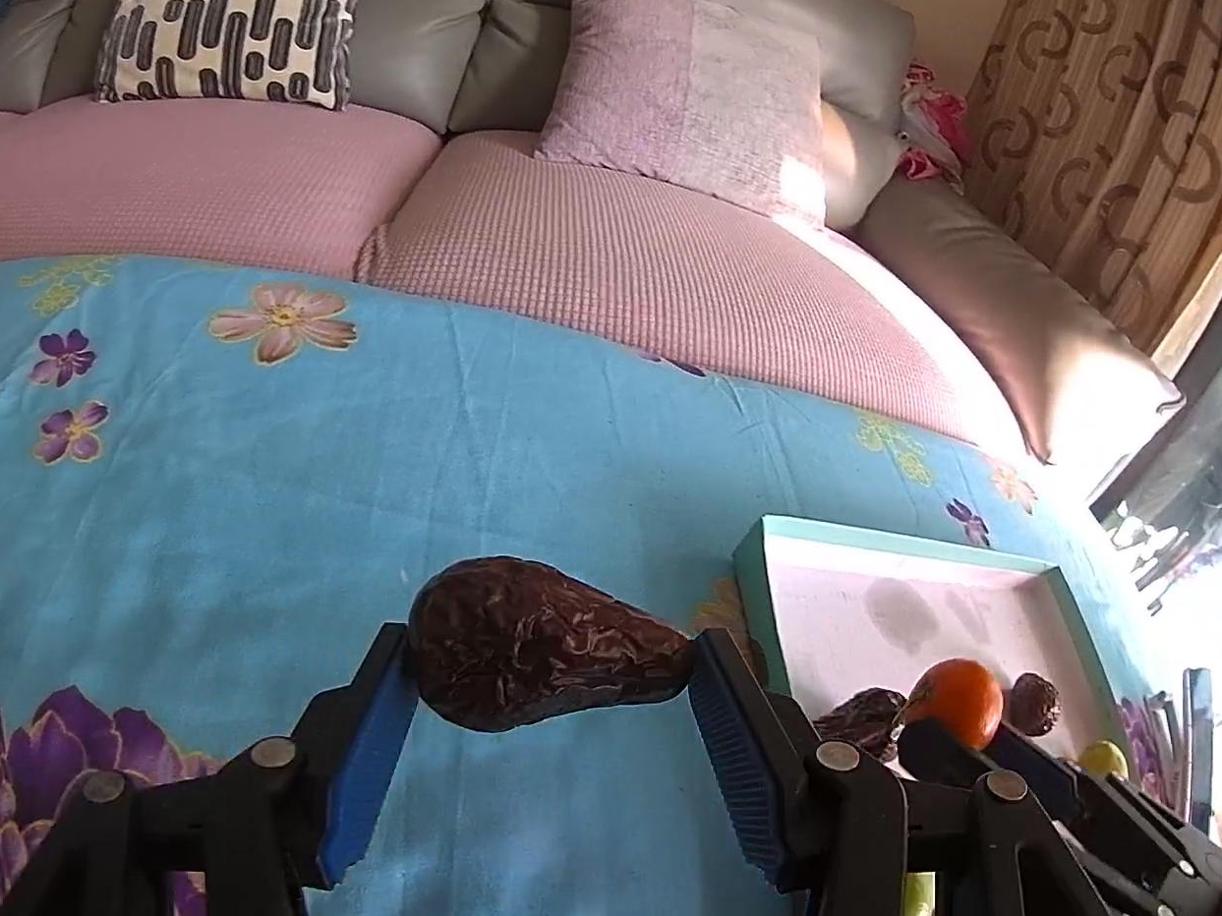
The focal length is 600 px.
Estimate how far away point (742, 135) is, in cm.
66.3
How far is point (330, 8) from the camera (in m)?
0.584
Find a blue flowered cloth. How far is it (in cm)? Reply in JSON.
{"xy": [120, 510], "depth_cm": 21.2}
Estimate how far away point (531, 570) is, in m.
0.110
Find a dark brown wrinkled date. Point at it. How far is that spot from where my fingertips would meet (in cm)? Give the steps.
Where the fingertips would meet: pixel (547, 634), depth ≈ 13.1 cm
Dark brown wrinkled date: pixel (513, 643), depth ≈ 10.0 cm
Forward = object depth - fingertip depth = 10.0 - 13.1 = -3.1 cm
Right of the fingertips ≈ -0.6 cm
Down from the fingertips ≈ -0.7 cm
Distance = √(forward² + right² + down²) = √((-3.1)² + (-0.6)² + (-0.7)²) = 3.2 cm
